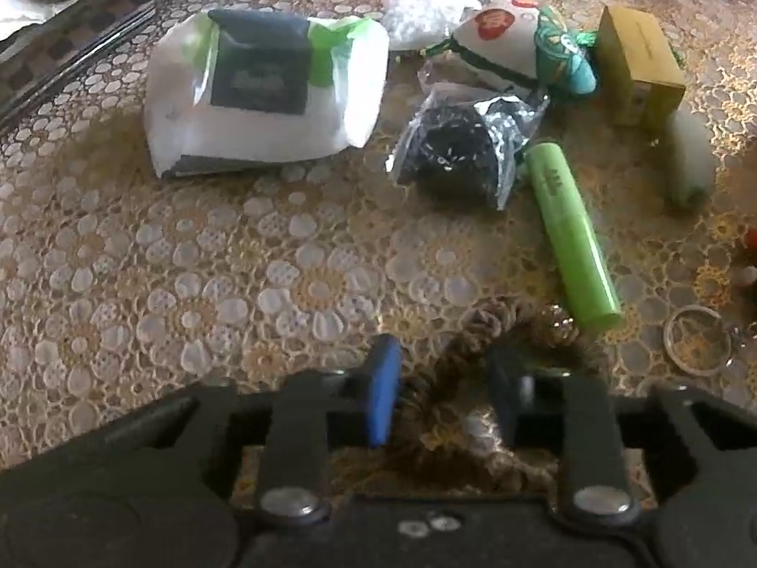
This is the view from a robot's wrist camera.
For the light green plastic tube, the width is 1.7 cm.
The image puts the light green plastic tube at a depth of 19.1 cm.
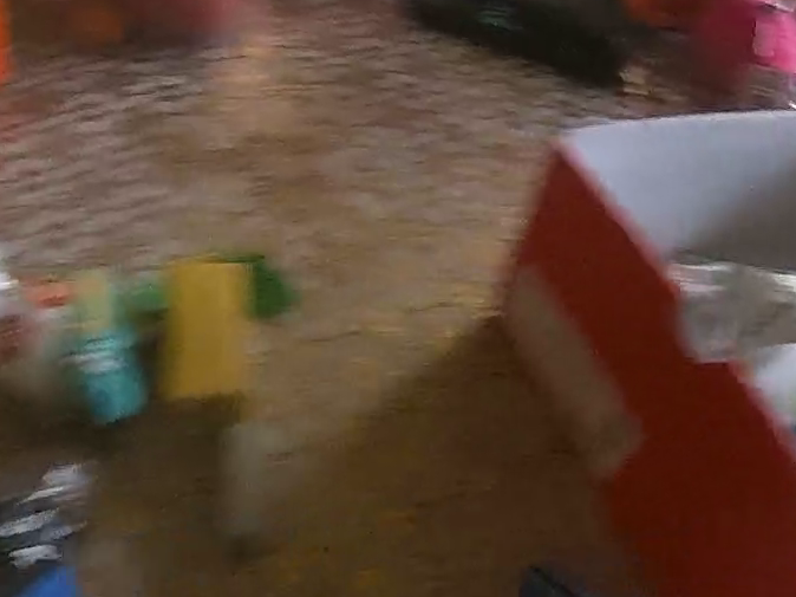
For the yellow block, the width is 3.8 cm.
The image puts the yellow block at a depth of 35.4 cm.
